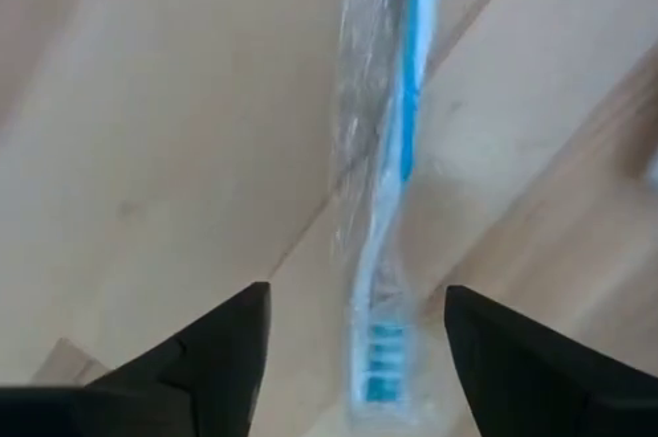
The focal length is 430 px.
(1) Is the pointing axis of your fingers within 10 mm of the slim white-and-blue wrapped toothbrush near [386, 199]?
Solution: no
(2) Along the gripper's forward direction, how far do the fingertips have left to the slim white-and-blue wrapped toothbrush near [386, 199]? Roughly is fine.
Solution: Looks like 30 mm.
